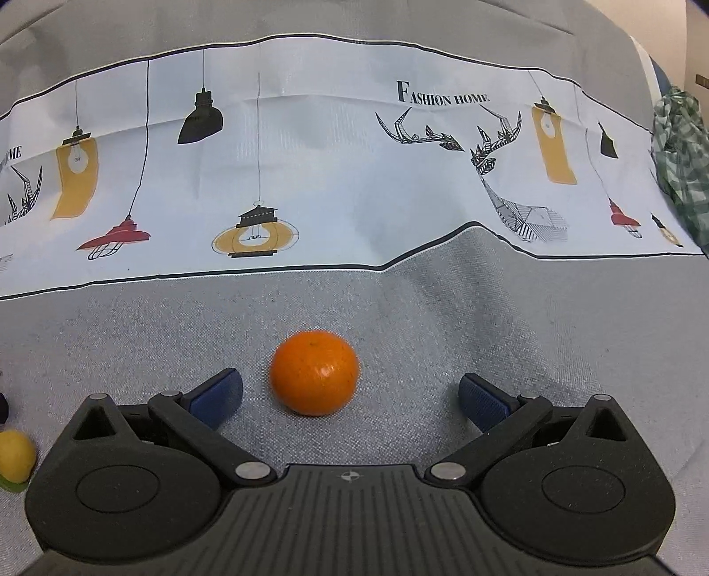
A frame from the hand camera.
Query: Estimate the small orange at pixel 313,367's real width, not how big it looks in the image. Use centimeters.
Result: 3.6
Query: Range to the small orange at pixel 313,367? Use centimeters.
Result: 12.6
